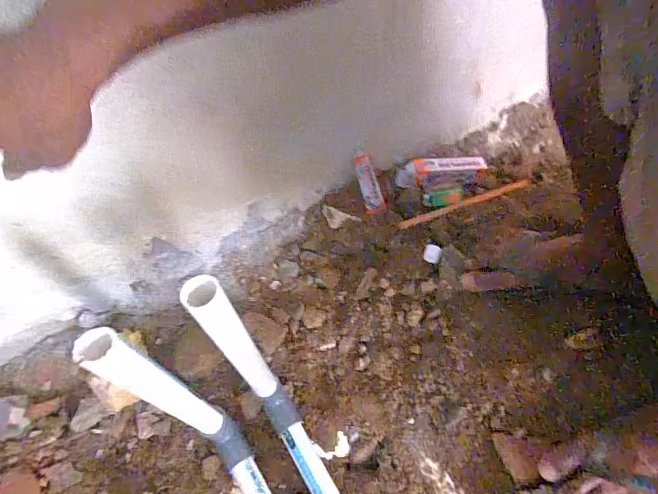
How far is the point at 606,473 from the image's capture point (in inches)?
18.07

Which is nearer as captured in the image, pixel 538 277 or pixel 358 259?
pixel 538 277

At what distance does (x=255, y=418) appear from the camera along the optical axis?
0.587 metres

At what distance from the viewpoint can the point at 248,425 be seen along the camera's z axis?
58.0 centimetres

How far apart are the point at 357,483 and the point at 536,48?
0.841 metres

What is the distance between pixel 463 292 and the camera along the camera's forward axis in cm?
60.1

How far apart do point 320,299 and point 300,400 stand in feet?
0.549

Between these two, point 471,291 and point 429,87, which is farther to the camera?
point 429,87

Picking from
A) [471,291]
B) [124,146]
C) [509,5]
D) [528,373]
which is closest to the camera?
[124,146]

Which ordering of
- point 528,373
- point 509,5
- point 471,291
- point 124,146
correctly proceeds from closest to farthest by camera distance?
point 124,146 → point 528,373 → point 471,291 → point 509,5

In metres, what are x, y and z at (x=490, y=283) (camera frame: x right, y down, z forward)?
(0.240, 0.054, 0.578)

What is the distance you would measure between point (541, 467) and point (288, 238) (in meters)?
0.507

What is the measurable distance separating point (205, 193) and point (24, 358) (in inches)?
15.12

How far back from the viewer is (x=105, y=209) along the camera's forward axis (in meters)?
0.510

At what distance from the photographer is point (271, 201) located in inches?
26.77

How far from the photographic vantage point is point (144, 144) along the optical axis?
0.488m

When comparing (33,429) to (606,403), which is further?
(33,429)

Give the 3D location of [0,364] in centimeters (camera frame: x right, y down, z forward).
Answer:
(-50.8, 18.2, 60.1)

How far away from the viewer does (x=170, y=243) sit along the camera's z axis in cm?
60.7

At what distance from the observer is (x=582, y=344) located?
1.659 ft

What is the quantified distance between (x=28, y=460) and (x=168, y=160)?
46.9 cm

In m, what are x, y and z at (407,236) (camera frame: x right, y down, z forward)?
(0.137, -0.019, 0.682)

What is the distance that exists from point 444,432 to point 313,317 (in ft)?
0.854
